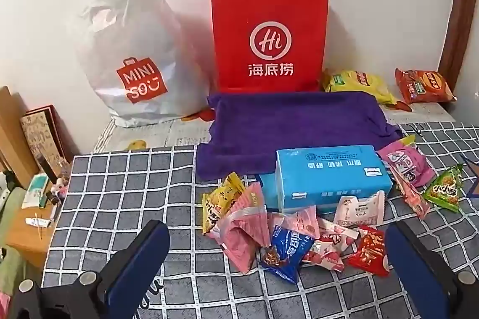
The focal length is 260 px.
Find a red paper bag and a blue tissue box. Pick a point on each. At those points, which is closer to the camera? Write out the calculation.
Red paper bag: at (268, 26), depth ≈ 46.7 cm
Blue tissue box: at (318, 176), depth ≈ 33.9 cm
Compare the depths: 33.9 < 46.7
Answer: blue tissue box
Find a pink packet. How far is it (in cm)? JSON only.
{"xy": [353, 210], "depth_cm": 32.9}
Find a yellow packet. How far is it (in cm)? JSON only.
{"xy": [217, 203], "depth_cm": 32.2}
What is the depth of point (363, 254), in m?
0.287
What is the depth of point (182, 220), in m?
0.339
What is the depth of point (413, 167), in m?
0.364
